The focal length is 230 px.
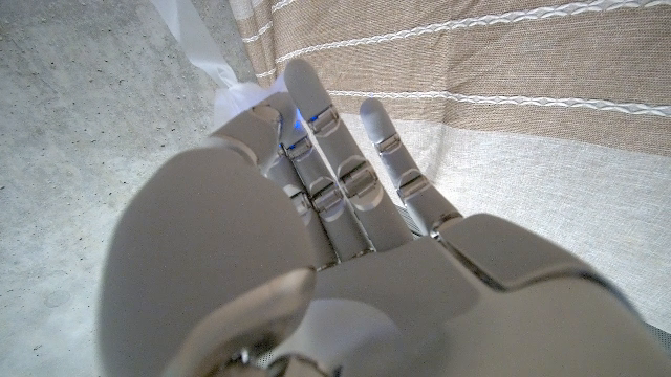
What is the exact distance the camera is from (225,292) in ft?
0.134

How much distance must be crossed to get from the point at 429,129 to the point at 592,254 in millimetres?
356

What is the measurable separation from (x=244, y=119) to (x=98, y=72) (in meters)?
0.782

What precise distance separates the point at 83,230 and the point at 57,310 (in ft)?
0.727

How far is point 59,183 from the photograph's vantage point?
0.585 m

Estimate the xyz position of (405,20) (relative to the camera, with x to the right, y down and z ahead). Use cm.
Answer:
(14.0, -30.0, 43.7)

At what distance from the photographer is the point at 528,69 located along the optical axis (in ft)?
1.142

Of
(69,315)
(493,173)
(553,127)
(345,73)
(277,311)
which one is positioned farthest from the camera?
(69,315)

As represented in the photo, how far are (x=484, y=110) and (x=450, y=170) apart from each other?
13.3 cm

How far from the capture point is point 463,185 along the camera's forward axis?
0.515m

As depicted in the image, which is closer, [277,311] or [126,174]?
[277,311]

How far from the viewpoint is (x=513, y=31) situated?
33.8 centimetres

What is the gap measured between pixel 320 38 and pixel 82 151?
2.181ft

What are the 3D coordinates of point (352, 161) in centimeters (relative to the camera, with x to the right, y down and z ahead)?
(1.0, -1.3, 10.3)

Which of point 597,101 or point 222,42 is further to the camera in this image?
point 222,42

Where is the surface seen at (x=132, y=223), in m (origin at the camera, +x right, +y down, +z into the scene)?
(-0.039, 0.005, 0.046)

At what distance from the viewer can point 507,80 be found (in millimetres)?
370

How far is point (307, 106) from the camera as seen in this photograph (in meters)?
0.104

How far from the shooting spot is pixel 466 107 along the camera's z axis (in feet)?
1.413

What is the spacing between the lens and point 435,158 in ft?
1.745

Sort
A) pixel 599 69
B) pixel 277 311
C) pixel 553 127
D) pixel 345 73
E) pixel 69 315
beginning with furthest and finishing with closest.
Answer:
pixel 69 315, pixel 345 73, pixel 553 127, pixel 599 69, pixel 277 311

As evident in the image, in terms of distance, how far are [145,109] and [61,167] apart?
0.756 ft

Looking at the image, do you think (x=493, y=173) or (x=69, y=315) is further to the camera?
(x=69, y=315)
